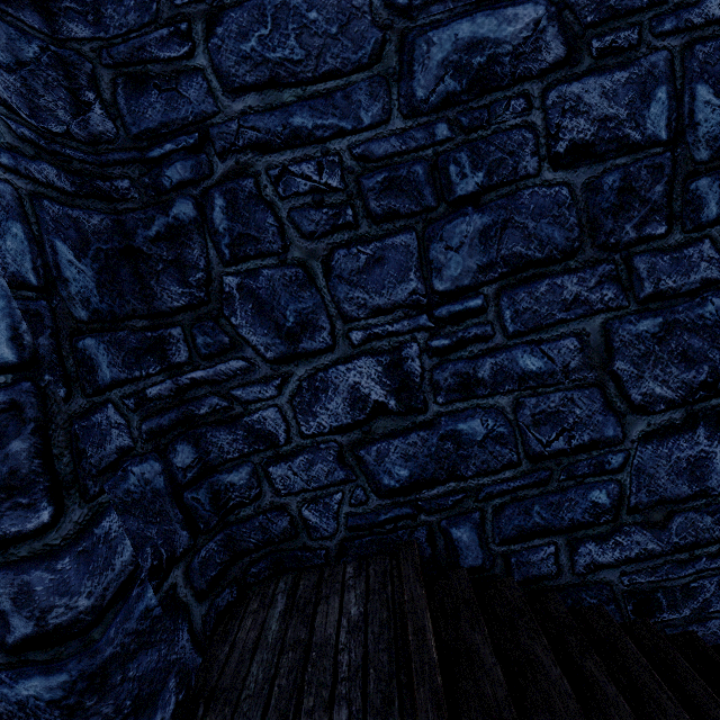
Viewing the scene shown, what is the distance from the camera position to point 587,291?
8.96 feet

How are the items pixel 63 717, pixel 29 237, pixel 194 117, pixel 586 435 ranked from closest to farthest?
pixel 63 717 < pixel 29 237 < pixel 194 117 < pixel 586 435

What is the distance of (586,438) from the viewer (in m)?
2.91

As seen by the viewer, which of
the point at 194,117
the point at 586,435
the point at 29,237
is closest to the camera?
the point at 29,237

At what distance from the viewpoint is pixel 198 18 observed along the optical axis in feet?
8.34

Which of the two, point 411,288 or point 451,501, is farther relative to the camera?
point 451,501

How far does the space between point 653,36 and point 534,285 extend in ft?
5.89

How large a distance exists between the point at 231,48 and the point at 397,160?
141 cm

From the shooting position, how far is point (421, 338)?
283 centimetres

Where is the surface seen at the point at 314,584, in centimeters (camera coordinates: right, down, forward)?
(-35, 174, 280)

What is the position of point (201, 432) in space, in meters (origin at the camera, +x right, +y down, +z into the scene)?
(-1.28, 0.59, 2.92)

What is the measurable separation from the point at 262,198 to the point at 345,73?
1.05 m

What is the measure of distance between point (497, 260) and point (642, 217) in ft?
3.52

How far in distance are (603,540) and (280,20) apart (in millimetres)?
4725

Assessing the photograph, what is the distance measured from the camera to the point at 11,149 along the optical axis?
2061 mm

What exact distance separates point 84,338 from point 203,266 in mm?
957

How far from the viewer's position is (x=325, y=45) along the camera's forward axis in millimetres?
2539

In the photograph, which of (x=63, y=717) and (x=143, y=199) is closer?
(x=63, y=717)

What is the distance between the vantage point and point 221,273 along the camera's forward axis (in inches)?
111

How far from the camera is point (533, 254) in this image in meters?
2.71

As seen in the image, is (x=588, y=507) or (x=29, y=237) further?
(x=588, y=507)

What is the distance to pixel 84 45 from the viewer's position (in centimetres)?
254

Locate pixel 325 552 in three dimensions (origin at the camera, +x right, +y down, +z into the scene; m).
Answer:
(-0.30, 1.69, 3.15)
